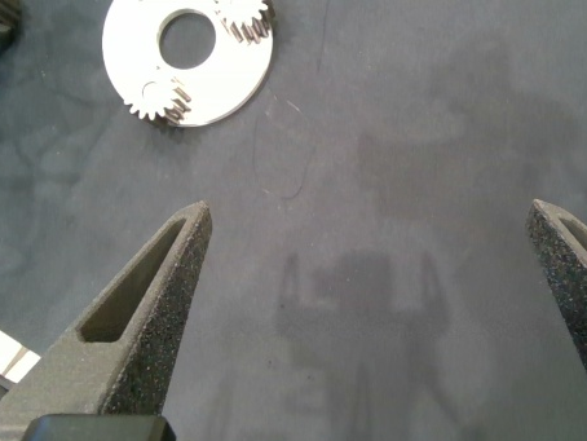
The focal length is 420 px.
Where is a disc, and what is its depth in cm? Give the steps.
Position in the image: (221, 82)
Edges: (105, 63), (269, 63)
Size in pixels = 269 - 105 = 164 px
Physical size: about 13.3 cm
Distance from the camera = focal length * physical size / size in pixels = 420 * 13.3 / 164 = 34.1 cm
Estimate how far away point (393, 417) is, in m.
0.319
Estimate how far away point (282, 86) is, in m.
0.333
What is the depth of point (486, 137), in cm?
32.0
